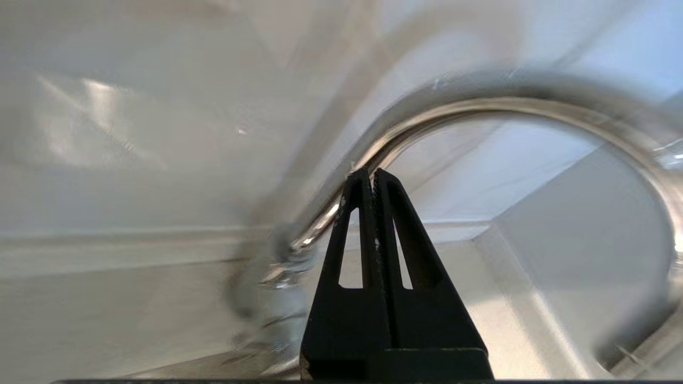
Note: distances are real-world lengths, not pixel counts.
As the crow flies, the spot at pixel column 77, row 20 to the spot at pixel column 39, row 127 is 7 centimetres.
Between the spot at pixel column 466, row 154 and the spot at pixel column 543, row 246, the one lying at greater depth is the spot at pixel column 543, row 246.
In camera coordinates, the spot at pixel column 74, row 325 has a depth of 27 centimetres.
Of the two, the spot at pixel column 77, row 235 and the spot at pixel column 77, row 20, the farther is the spot at pixel column 77, row 235.
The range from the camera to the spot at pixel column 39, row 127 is 18 centimetres.
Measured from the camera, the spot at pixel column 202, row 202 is 27 centimetres away.
